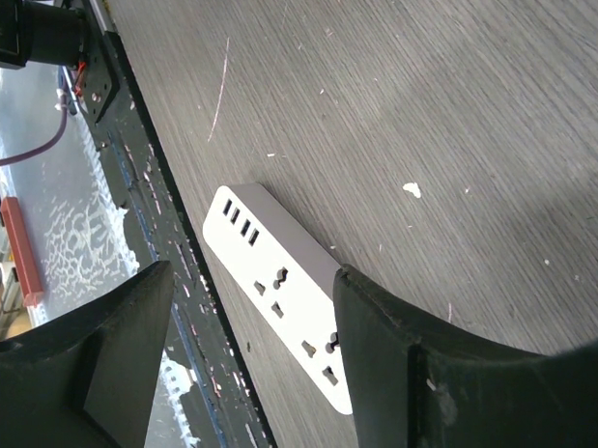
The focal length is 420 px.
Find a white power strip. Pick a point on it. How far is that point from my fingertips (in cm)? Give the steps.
Where the fingertips would meet: pixel (250, 272), depth: about 14.9 cm
White power strip: pixel (282, 268), depth: about 25.0 cm
Ahead = object depth - fingertip depth = 25.0 - 14.9 = 10.1 cm
Right of the fingertips: about 1.7 cm
Down from the fingertips: about 1.0 cm
Straight-line distance = sqrt(ahead^2 + right^2 + down^2) = sqrt(10.1^2 + 1.7^2 + 1.0^2) = 10.3 cm
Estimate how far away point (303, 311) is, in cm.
23.9
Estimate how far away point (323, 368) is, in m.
0.232
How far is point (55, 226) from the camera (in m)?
0.634
